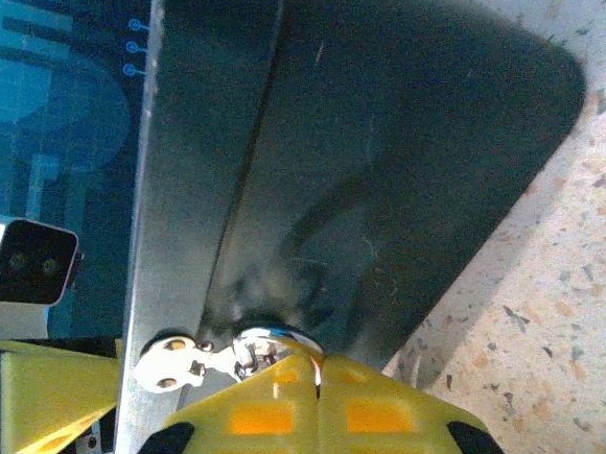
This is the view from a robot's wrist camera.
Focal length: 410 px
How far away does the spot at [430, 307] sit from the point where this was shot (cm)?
Roughly 10.5 centimetres from the viewpoint.

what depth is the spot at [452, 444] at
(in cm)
Around 5.7 centimetres.

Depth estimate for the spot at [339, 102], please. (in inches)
Estimated at 2.5 inches.

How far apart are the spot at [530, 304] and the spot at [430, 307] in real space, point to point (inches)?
That's roughly 1.1 inches.

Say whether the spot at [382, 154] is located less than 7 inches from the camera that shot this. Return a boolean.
True

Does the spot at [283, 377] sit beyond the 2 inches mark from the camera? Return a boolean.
True

